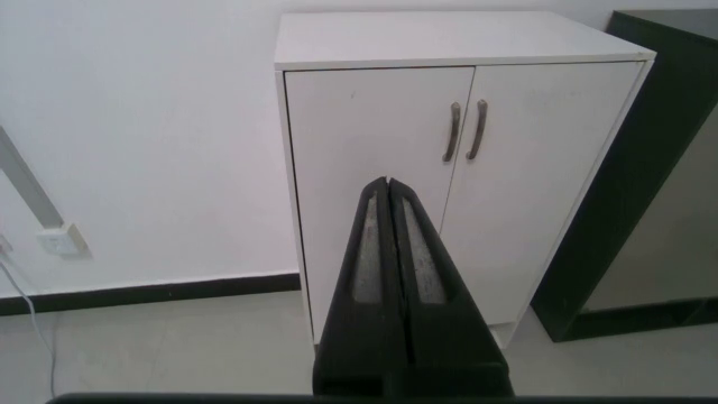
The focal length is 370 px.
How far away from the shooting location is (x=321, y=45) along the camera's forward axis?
46.5 cm

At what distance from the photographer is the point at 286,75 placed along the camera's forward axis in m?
0.417

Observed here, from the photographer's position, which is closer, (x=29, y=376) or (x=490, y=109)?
(x=490, y=109)

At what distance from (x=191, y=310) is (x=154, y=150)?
0.482 meters

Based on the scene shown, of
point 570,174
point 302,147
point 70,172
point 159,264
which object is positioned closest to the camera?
point 302,147

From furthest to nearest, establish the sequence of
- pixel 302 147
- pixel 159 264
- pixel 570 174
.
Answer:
pixel 159 264 → pixel 570 174 → pixel 302 147

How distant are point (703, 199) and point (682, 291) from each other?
367 mm

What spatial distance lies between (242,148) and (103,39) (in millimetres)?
295

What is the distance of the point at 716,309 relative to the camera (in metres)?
1.034

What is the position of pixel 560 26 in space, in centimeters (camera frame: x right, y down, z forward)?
(33.2, -29.7, 59.6)

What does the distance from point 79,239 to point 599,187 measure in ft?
3.881

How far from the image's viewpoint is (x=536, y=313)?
40.56 inches

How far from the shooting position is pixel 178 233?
89.8 centimetres

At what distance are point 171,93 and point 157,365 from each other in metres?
0.668

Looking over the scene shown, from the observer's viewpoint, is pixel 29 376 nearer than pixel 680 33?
No

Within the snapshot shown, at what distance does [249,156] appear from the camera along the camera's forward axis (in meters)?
0.789

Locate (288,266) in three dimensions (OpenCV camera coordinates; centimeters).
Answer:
(-19.4, 16.6, 102.5)

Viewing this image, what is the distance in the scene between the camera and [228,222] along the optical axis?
89.8cm

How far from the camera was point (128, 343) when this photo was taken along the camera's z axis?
94.7cm

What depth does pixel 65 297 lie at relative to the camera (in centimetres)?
97.2

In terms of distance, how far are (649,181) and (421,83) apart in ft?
1.629

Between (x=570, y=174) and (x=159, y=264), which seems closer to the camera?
(x=570, y=174)

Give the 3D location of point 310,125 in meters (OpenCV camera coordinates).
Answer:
(-0.060, -0.103, 0.460)
